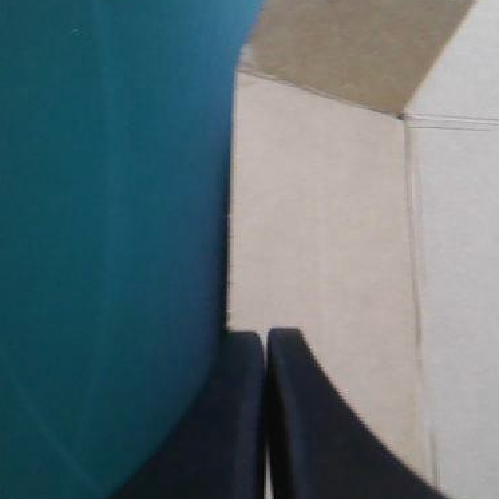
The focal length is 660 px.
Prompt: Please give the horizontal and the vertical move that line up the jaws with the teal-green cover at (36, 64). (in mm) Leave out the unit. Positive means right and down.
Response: -110, -20

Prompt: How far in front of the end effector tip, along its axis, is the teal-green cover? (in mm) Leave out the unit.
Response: 235

